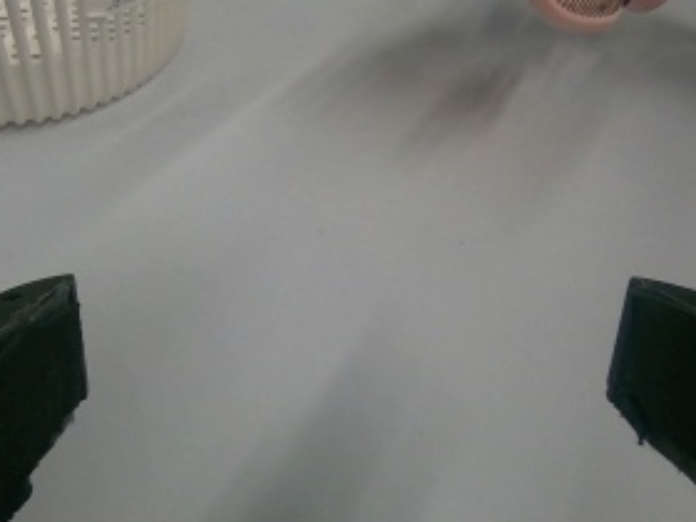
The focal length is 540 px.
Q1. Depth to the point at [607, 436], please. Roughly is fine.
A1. Its depth is about 19 cm.

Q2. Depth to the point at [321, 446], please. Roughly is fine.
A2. Its depth is about 16 cm.

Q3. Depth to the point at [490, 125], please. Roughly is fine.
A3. Its depth is about 30 cm.

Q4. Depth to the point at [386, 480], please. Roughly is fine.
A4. Its depth is about 16 cm.

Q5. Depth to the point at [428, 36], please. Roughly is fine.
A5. Its depth is about 35 cm.

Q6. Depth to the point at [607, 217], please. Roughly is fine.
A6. Its depth is about 27 cm.

